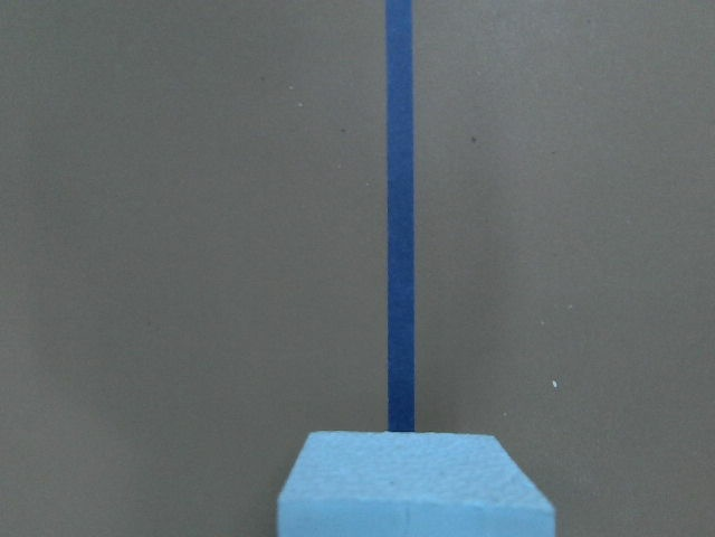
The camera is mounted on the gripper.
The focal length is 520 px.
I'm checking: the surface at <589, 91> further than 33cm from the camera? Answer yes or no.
no
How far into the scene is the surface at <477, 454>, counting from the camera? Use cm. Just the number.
13.6
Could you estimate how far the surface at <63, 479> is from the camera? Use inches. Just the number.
7.9
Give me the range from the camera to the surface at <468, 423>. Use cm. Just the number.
19.5
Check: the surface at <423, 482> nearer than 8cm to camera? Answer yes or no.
no
